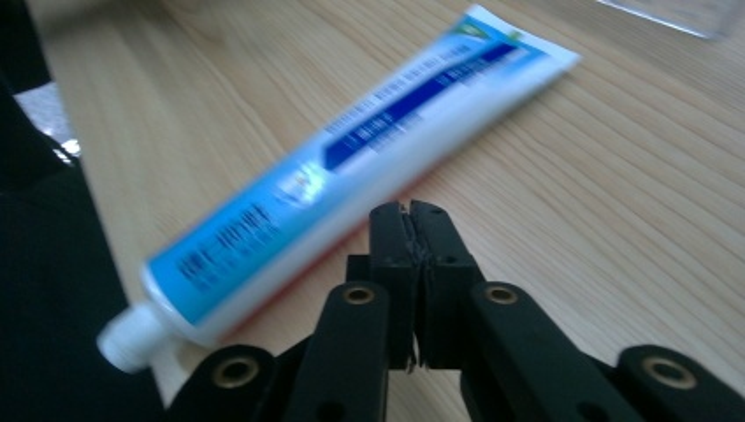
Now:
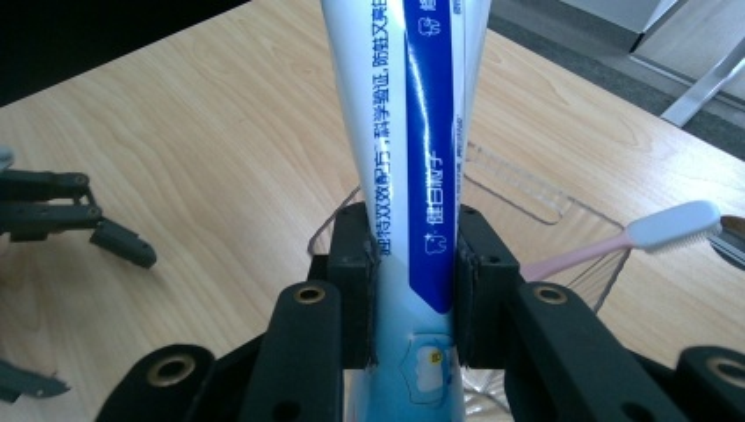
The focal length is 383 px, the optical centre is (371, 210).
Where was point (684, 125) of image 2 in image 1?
out of view
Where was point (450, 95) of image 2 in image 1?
moved
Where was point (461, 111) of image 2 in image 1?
moved
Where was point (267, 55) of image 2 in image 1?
out of view
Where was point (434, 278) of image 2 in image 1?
moved
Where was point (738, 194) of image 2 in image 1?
out of view
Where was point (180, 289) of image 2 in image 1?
out of view
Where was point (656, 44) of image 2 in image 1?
out of view
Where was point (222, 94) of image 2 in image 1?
out of view
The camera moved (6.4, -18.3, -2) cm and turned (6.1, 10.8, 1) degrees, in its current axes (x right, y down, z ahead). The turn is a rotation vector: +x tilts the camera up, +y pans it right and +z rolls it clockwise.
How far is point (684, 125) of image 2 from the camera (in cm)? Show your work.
Match in image 1: out of view, so can't triangulate
Estimated depth ≈ 114.4 cm
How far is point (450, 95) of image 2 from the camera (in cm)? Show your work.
Match in image 1: it moved, so can't triangulate
Estimated depth ≈ 7.5 cm
